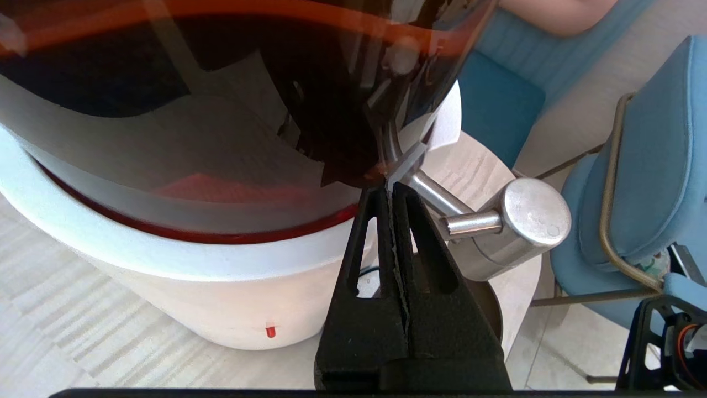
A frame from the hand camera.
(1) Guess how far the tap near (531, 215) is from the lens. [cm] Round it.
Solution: 12 cm.
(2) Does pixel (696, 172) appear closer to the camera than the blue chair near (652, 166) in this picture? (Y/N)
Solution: Y.
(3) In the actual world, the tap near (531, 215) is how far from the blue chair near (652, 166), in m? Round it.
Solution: 0.71 m.
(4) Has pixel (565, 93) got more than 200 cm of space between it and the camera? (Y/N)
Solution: N.
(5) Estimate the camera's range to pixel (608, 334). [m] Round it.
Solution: 1.23 m.
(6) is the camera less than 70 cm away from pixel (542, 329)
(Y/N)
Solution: N.
